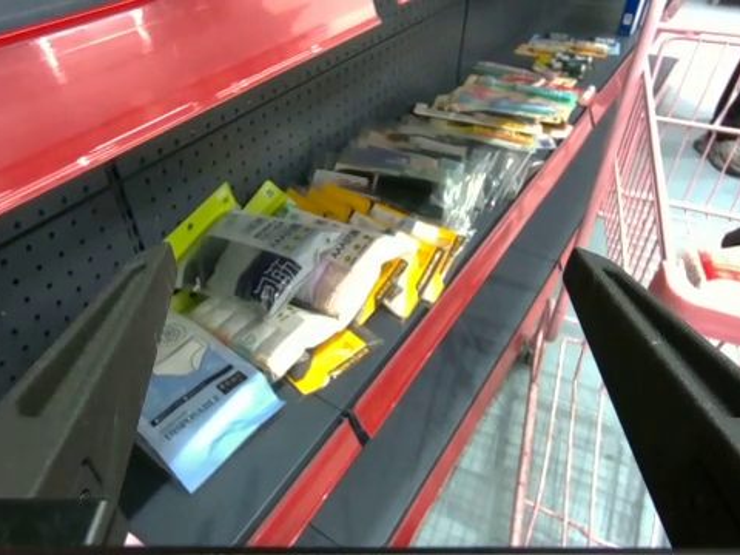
is the spot at pixel [13, 285] further away than 29 cm from cam yes
Of the two, the spot at pixel [369, 396] and the spot at pixel [534, 309], which one is farther back? spot at pixel [534, 309]
Estimate how far from the lens the spot at pixel [321, 273] is. (in cm) 57.5
Depth to the spot at pixel [158, 205], please. (in cm) 58.8
For the log: distance between the spot at pixel [369, 396] and the spot at pixel [158, 205]? (in cm) 32.6
